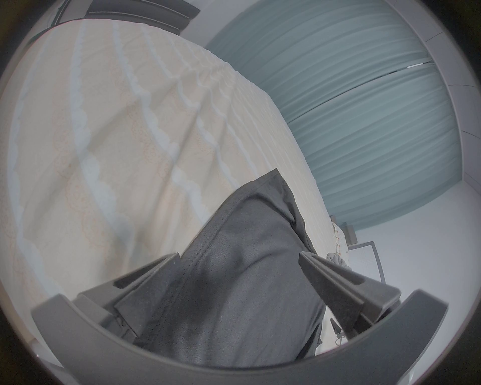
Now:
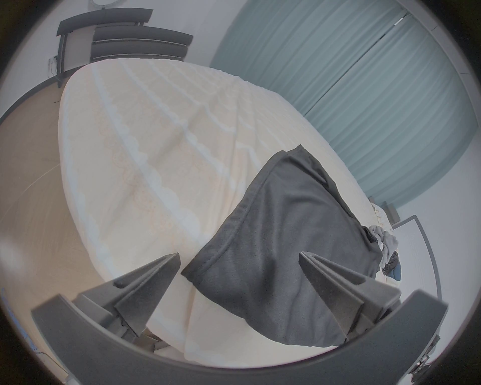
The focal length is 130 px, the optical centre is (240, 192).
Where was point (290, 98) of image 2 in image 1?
[279, 101]
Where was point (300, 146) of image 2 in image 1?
[275, 170]
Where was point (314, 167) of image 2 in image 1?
[285, 199]
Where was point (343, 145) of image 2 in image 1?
[319, 162]
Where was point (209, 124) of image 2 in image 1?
[136, 134]
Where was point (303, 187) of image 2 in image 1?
[264, 237]
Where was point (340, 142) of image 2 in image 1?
[316, 158]
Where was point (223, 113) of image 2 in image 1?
[174, 112]
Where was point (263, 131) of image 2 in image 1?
[231, 145]
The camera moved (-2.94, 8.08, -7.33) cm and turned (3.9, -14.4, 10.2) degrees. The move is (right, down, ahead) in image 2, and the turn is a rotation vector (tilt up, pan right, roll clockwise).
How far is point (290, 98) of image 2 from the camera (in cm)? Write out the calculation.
In image 1: (279, 101)
Lens distortion: too large to triangulate
Estimated depth: about 122.5 cm
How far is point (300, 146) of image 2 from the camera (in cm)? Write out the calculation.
In image 1: (275, 170)
Lens distortion: too large to triangulate
Estimated depth: about 34.8 cm
